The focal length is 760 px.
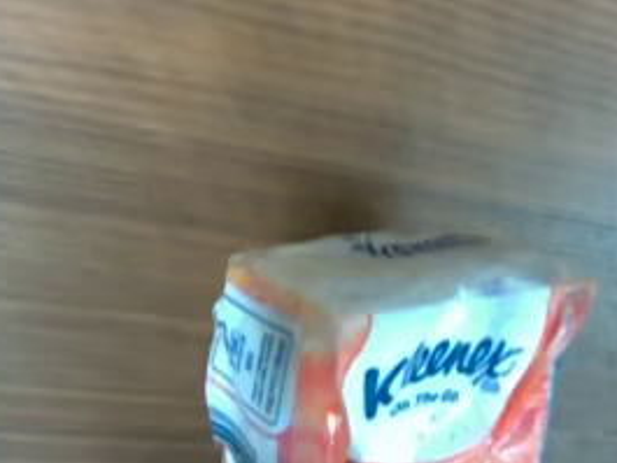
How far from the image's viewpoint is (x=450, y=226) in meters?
0.139

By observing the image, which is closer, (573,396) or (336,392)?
(336,392)

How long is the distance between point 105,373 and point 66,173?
0.114 ft

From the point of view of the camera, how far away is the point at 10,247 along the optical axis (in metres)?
0.121

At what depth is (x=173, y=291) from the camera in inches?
5.07

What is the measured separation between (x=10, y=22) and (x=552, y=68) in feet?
0.303

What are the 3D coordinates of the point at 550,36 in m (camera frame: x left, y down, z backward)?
(-0.043, -0.035, -0.136)

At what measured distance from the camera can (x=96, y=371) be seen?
5.06 inches

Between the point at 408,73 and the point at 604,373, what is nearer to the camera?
the point at 408,73

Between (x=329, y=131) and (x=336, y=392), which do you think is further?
(x=329, y=131)

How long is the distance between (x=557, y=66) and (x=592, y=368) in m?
0.062

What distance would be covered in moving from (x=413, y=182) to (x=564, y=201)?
32mm

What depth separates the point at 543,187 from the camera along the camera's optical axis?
14.3cm

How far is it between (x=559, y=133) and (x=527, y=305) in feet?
0.142

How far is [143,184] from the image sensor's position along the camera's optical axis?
12.4 centimetres

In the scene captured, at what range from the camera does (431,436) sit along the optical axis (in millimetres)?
106

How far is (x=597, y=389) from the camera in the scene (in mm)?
157

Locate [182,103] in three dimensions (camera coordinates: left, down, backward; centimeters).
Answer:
(2.0, -2.1, -12.3)

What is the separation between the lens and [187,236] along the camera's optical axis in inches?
5.02

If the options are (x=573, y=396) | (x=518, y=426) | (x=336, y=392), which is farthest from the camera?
(x=573, y=396)

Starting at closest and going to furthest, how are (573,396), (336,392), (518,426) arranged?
(336,392) → (518,426) → (573,396)

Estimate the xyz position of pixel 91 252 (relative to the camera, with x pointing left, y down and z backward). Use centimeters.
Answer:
(3.6, 0.3, -12.4)
